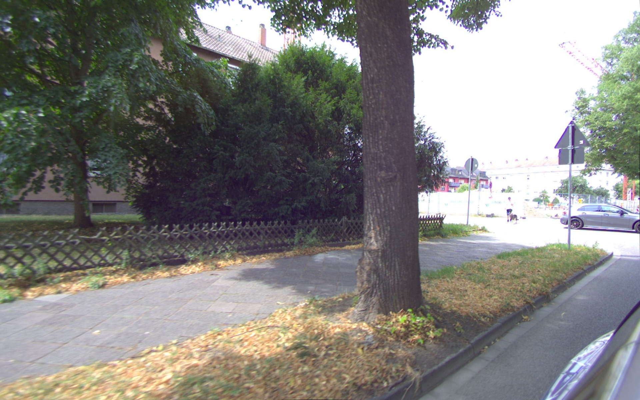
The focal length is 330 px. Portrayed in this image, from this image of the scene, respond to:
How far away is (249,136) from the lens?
328 inches

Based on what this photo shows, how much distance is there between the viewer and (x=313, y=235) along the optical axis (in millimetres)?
7944

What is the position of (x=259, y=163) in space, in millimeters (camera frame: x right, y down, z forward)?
(-1499, -843, 8807)

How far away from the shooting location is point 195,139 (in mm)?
8182

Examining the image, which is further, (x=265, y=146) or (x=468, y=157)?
(x=468, y=157)

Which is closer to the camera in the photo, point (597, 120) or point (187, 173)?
point (187, 173)

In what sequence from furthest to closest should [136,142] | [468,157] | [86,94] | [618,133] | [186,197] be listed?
[618,133], [468,157], [136,142], [186,197], [86,94]

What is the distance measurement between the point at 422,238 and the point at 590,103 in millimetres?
30985

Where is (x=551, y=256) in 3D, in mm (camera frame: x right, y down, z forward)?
(5573, 1368, 7836)

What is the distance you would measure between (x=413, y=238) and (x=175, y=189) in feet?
22.4

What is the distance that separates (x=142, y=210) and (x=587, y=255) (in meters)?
11.5

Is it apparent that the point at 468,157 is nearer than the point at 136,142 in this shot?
No

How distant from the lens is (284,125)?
31.2ft

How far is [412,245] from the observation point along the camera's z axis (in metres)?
8.80

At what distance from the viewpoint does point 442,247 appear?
28.8 ft

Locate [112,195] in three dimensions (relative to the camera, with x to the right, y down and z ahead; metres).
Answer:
(-9.87, -0.03, 16.04)

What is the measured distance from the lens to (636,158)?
29.8m

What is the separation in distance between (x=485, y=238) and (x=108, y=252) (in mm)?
10749

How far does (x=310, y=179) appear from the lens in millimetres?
8815

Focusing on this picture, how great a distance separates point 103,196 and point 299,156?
38.0ft

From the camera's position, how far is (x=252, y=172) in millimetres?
9897

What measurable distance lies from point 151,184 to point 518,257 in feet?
34.4

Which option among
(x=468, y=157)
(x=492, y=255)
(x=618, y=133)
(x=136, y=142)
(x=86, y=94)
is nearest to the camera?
(x=86, y=94)
